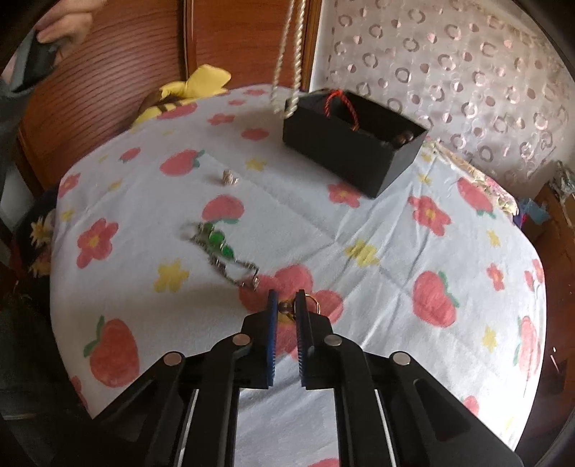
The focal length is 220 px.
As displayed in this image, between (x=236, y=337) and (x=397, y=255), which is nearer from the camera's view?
(x=236, y=337)

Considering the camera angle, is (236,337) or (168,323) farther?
(168,323)

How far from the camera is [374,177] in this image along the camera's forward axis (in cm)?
18.1

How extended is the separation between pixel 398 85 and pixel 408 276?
2.050 m

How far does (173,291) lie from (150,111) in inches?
24.25

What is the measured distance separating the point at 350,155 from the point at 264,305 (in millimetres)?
148

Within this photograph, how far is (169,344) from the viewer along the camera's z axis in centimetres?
11.1

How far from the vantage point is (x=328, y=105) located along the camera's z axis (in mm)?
243

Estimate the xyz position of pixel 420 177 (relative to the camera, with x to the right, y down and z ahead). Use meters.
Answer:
(0.169, -0.081, 0.234)

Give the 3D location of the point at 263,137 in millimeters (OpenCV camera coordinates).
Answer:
(-28, -128, 250)

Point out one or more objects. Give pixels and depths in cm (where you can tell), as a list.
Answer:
- black box (354, 151): 17.9 cm
- red cord (332, 102)

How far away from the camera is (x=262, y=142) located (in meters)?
0.243

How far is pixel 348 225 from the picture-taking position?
0.576 ft

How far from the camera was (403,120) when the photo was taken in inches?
8.71

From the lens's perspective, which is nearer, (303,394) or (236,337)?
(236,337)

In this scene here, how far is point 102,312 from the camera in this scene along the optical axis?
0.113 metres

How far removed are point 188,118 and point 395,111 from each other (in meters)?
0.302

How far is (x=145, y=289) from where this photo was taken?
0.129m
